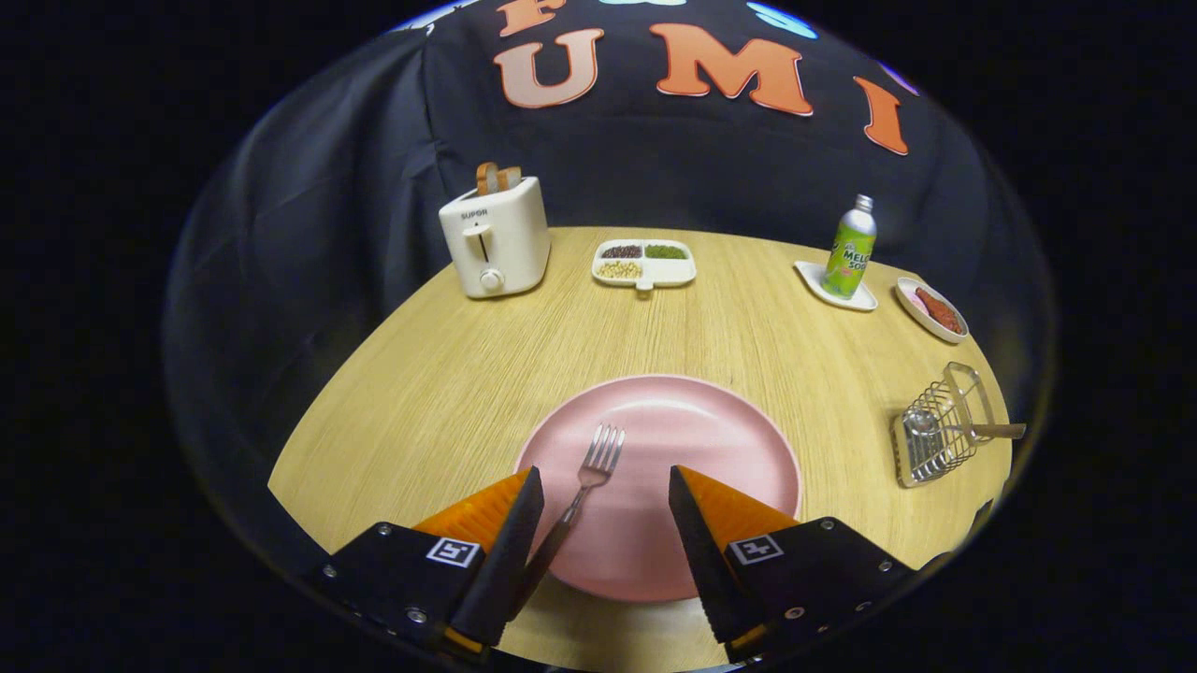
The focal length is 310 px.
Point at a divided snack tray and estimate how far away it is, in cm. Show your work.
Position in the image: (645, 263)
Endpoints: (591, 265), (695, 265)
Apparent size = 695 - 591 = 104 px
Real size ~ 16.8 cm
Depth = focal length * real size / apparent size = 310 * 16.8 / 104 = 50.1 cm
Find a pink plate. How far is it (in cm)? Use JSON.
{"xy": [739, 439], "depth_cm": 22.8}
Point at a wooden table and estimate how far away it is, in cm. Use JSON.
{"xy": [448, 374], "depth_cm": 32.0}
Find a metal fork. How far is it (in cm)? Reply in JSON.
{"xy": [585, 476], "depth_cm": 21.2}
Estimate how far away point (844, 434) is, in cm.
22.1
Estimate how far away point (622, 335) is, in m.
0.360
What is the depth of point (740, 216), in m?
0.629
